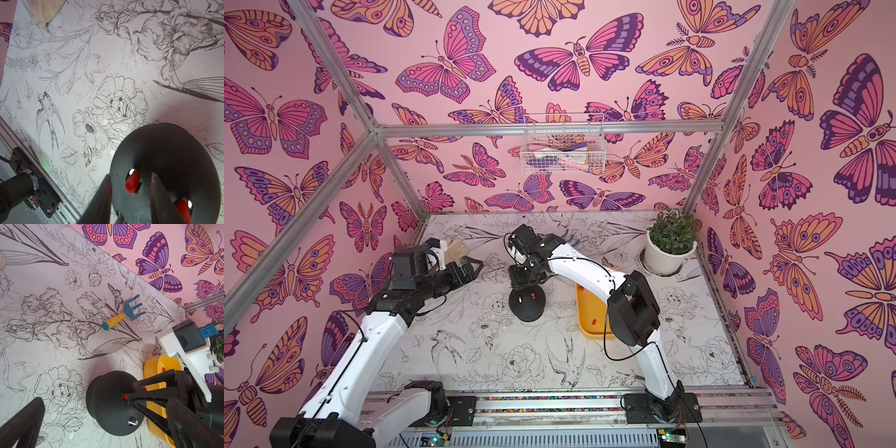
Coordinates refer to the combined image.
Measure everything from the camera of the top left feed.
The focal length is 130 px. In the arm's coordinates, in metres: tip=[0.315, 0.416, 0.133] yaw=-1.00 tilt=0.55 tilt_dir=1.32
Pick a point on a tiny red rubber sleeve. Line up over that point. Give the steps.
Tiny red rubber sleeve: pixel (132, 183)
Going straight down, the gripper lands at: (131, 181)
Error right in the picture ≈ 0.002 m
Error up in the picture ≈ 0.001 m
Picture right, in the arm's axes = (cos(yaw), sin(yaw)) = (cos(-1.00), sin(-1.00)) = (0.540, -0.841)
Picture up, in the arm's axes = (-sin(yaw), cos(yaw)) = (0.841, 0.540)
Move = error right × picture right + error up × picture up = 0.002 × (0.540, -0.841) + 0.001 × (0.841, 0.540) = (0.002, -0.001) m
Target = tip + move = (0.315, 0.416) + (0.002, -0.001) = (0.317, 0.415) m
Distance to move = √(0.002² + (-0.001)²) = 0.002 m
Lined up before moving (within 0.02 m)? 0.002 < 0.02, so yes
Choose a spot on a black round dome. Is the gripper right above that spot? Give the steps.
Black round dome: pixel (177, 151)
Going straight down, the gripper lands at: (131, 181)
Error right in the picture ≈ 0.031 m
Error up in the picture ≈ 0.016 m
Picture right, in the arm's axes = (cos(yaw), sin(yaw)) = (cos(-1.00), sin(-1.00)) = (0.540, -0.841)
Picture up, in the arm's axes = (-sin(yaw), cos(yaw)) = (0.841, 0.540)
Move = error right × picture right + error up × picture up = 0.031 × (0.540, -0.841) + 0.016 × (0.841, 0.540) = (0.030, -0.017) m
Target = tip + move = (0.315, 0.416) + (0.030, -0.017) = (0.345, 0.399) m
Distance to move = √(0.030² + (-0.017)²) = 0.034 m
Lined up (within 0.02 m)? 0.034 ≥ 0.02, so no
